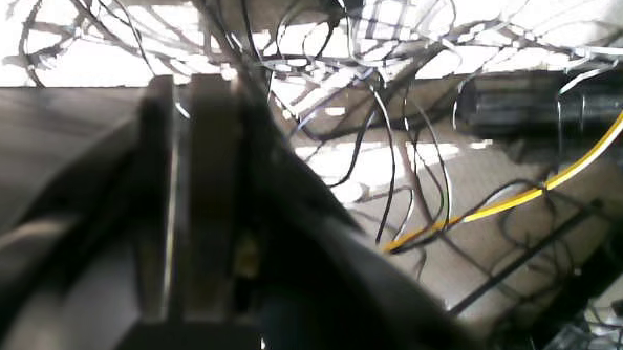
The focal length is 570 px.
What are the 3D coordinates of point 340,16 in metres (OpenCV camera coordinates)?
(0.030, -0.186, 0.682)

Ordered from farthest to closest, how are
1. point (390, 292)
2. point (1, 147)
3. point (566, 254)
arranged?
point (566, 254) > point (1, 147) > point (390, 292)

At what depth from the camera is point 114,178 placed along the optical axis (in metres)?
0.087

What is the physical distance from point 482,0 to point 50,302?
70.1 cm

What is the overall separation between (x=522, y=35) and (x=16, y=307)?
0.762 meters

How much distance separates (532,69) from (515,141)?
0.374 ft

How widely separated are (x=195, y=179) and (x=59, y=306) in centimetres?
3.2

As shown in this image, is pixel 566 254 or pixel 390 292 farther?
pixel 566 254

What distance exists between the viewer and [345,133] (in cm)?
83.9

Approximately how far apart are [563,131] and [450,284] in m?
0.449

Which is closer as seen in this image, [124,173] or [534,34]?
[124,173]

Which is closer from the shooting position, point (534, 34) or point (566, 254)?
point (534, 34)

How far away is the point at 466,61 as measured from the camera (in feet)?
2.501

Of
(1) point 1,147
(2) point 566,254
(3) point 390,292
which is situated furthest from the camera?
(2) point 566,254

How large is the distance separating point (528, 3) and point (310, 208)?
699 millimetres

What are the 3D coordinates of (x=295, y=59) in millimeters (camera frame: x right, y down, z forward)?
(-24, -147, 727)

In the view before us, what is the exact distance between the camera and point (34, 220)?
7.7cm

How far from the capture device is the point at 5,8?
2.075ft

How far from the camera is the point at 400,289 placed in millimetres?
73

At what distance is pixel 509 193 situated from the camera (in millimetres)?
945

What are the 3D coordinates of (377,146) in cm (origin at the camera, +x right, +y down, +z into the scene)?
(8.8, -4.3, 86.4)

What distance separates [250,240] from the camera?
0.097m

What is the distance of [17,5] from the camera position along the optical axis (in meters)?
0.630
